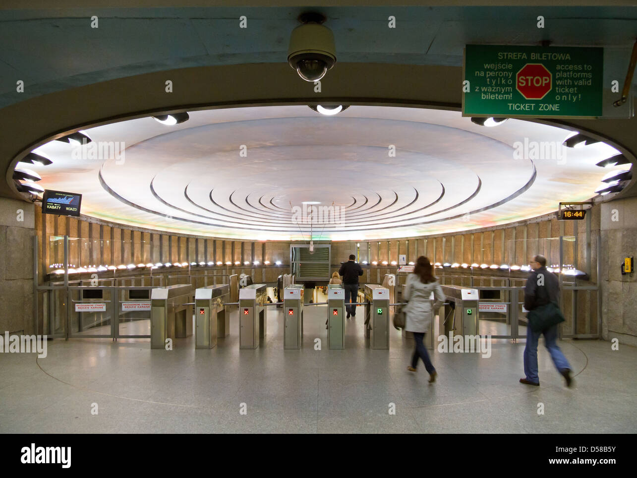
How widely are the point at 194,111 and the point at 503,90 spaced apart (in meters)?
3.56

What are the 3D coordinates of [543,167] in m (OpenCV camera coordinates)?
(4.61, -1.46, 7.86)

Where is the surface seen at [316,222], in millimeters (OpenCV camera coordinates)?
(-117, -964, 22312)

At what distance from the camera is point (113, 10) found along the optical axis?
2.56 meters

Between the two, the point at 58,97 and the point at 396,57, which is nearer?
the point at 396,57

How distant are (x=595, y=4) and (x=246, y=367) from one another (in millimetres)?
5921

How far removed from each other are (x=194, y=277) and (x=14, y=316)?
1135cm

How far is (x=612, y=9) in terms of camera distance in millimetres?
2576

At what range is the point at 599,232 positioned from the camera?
29.7 ft

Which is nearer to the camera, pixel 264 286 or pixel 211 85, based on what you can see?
pixel 211 85

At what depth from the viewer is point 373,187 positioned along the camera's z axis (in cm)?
1138

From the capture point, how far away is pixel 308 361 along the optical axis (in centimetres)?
655

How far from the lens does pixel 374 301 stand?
7.52m

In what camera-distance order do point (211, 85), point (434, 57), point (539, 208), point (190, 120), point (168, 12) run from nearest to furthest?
point (168, 12)
point (434, 57)
point (211, 85)
point (190, 120)
point (539, 208)

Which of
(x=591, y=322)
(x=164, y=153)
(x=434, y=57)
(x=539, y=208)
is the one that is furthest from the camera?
(x=539, y=208)

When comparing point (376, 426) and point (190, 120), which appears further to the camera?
point (190, 120)

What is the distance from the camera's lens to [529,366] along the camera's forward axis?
5.32m

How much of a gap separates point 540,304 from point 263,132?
4.83m

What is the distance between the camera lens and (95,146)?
21.7ft

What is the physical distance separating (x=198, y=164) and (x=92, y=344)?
4373 millimetres

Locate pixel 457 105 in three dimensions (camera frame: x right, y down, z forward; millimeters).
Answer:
(1519, -1457, 4189)

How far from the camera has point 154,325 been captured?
7.66 meters

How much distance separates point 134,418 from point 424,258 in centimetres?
417
